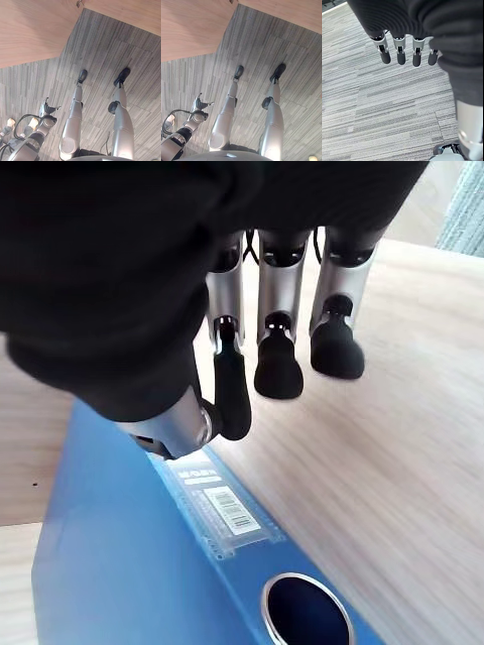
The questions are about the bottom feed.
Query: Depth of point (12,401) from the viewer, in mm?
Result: I'd estimate 276 mm.
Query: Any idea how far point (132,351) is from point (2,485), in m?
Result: It's about 0.338 m.
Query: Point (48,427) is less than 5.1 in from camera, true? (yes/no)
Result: no
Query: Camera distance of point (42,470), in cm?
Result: About 31.4 cm.
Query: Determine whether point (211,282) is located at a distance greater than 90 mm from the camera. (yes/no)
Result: yes
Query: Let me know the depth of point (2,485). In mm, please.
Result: The depth is 297 mm.
